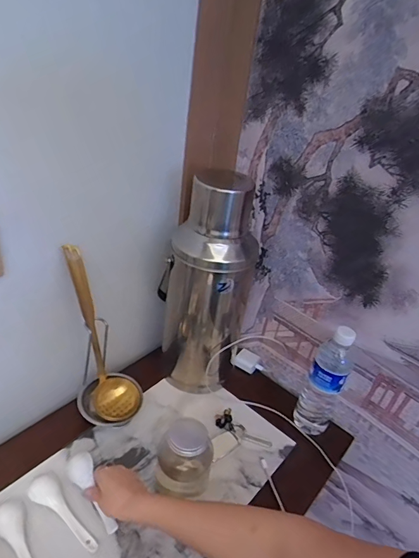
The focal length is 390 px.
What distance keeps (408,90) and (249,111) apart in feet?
0.822

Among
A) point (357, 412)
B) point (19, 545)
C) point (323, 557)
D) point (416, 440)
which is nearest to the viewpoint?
point (323, 557)

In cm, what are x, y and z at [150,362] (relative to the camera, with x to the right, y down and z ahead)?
(-12.4, 17.5, 81.8)

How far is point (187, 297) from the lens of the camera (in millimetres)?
685

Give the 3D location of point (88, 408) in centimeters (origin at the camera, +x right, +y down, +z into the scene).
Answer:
(-20.3, 21.8, 65.7)

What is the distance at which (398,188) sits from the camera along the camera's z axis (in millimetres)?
535

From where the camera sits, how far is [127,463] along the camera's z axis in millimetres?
638

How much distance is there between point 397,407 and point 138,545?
453mm

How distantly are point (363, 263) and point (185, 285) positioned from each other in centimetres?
29.1

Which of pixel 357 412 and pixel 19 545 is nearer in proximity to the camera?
pixel 19 545

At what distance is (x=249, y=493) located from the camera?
0.607m

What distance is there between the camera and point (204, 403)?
74.4 centimetres

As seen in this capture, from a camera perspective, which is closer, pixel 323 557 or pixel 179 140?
pixel 323 557

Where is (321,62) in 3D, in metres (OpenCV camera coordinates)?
(0.158, -0.305, 0.549)

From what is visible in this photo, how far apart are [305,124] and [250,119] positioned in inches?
3.99

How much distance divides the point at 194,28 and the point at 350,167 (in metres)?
0.310

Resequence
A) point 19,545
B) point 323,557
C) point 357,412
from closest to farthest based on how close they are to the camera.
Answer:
1. point 323,557
2. point 19,545
3. point 357,412

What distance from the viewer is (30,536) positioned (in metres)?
0.517

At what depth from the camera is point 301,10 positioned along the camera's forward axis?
54.0 cm

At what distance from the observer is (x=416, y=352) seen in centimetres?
59.8

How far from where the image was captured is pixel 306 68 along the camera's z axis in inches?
22.30

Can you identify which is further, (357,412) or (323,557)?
(357,412)

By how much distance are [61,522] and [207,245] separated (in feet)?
1.455
